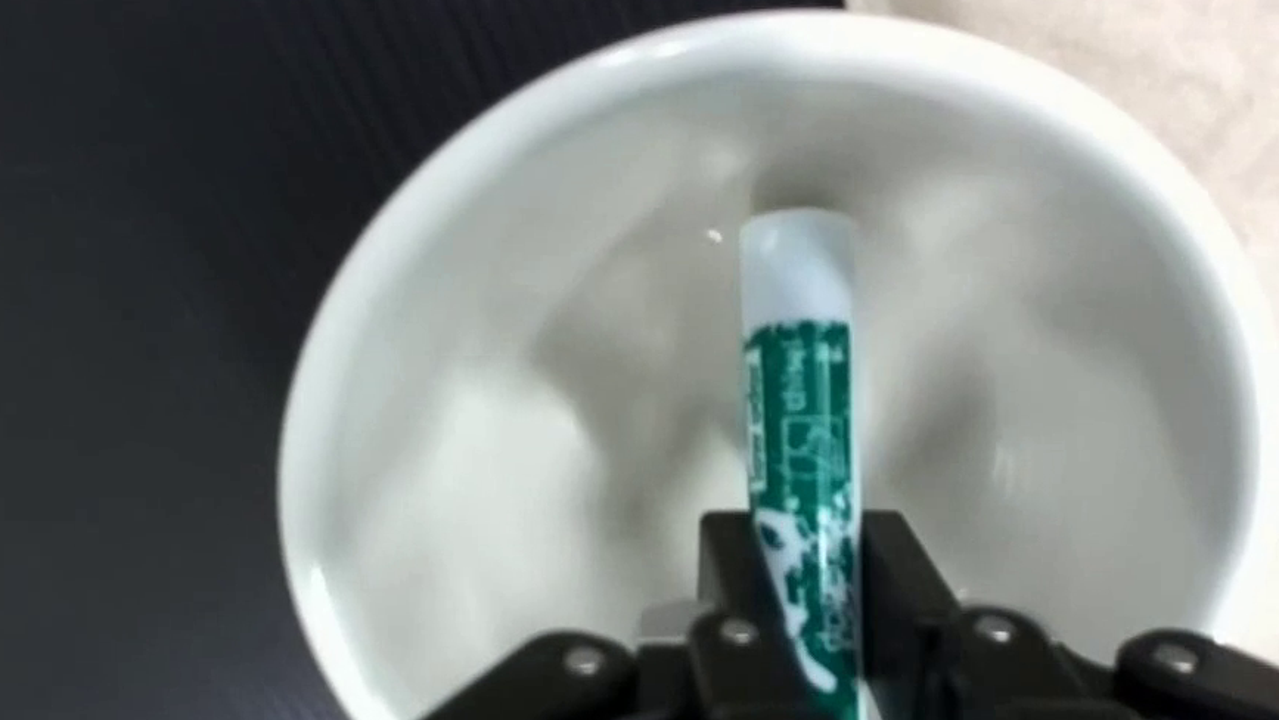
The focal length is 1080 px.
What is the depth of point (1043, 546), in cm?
17.4
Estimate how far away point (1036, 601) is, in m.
0.175
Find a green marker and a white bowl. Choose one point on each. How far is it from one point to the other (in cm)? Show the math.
Green marker: pixel (801, 416), depth ≈ 15.7 cm
White bowl: pixel (477, 490), depth ≈ 17.4 cm
Offset in the image plane ≈ 5.0 cm
Depth offset = 17.4 - 15.7 = 1.7 cm
Straight-line distance = √(offset in the image plane² + depth offset²) = √(5.0² + 1.7²) = 5.3 cm
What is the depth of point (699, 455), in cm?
19.1
